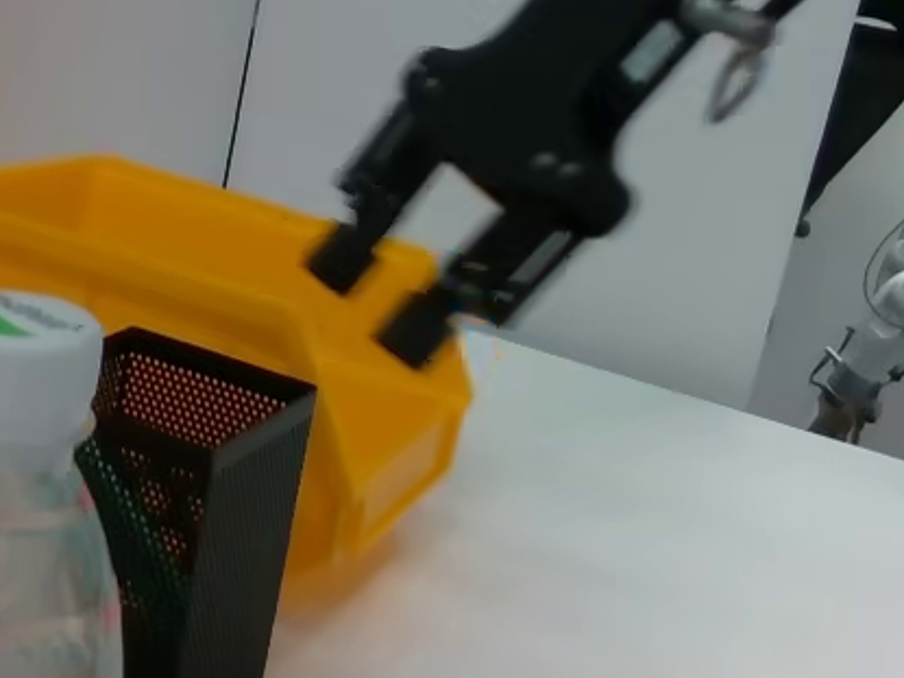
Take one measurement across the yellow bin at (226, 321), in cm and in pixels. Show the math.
Physical span: about 23.5 cm
Endpoints: (0, 168), (445, 470)
Span in the image = sqrt((445 - 0)^2 + (470 - 168)^2) = 538 px
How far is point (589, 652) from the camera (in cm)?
51.8
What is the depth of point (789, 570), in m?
0.63
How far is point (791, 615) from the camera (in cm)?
58.4
